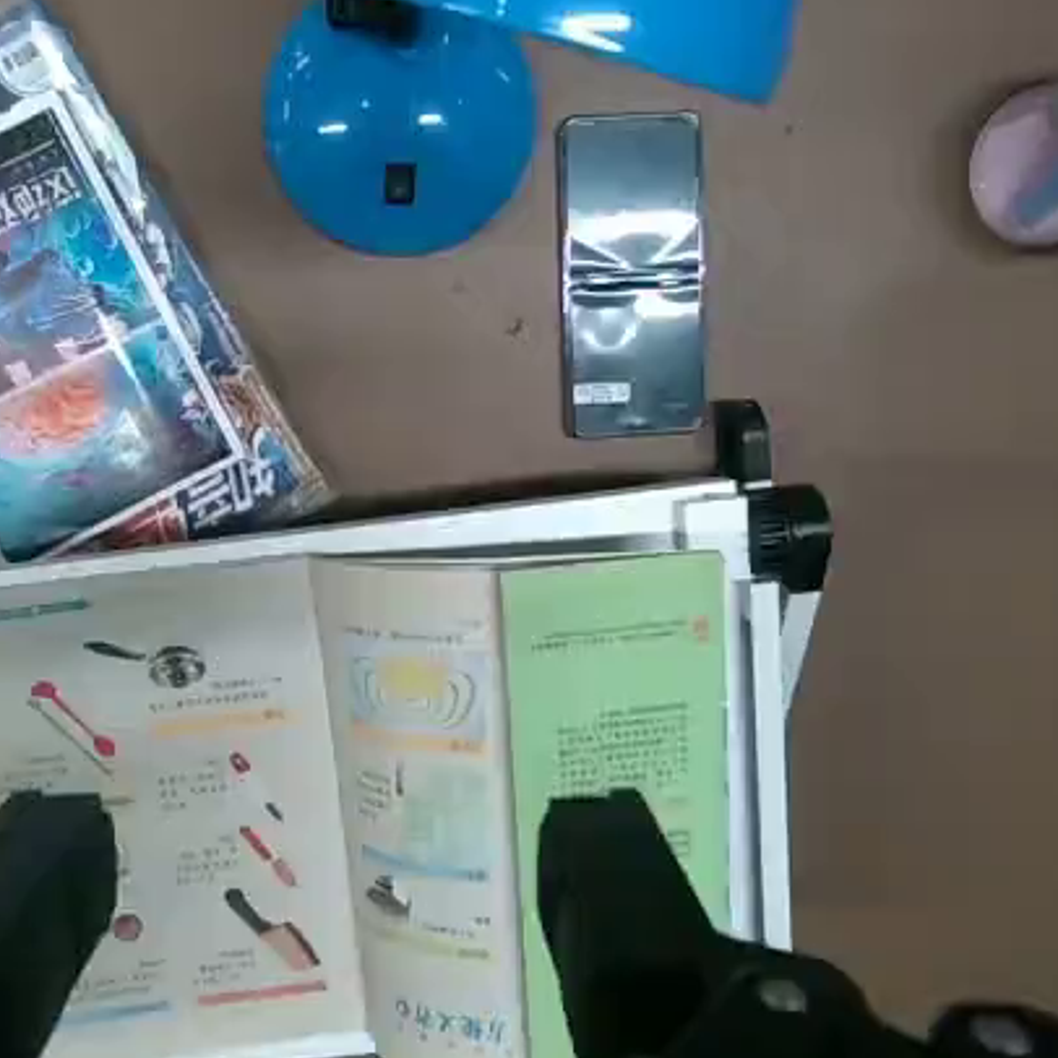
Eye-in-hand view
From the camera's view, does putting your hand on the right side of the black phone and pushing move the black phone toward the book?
Yes.
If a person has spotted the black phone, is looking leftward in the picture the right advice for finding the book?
Yes.
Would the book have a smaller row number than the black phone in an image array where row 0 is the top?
No.
